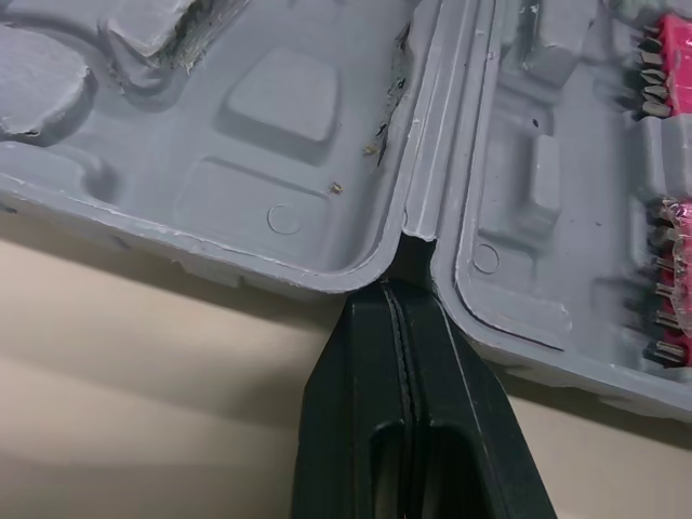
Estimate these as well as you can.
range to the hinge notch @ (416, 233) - 3.3 in
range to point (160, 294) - 3.5 in
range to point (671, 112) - 5.2 in
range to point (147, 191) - 3.7 in
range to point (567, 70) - 5.1 in
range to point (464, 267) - 3.3 in
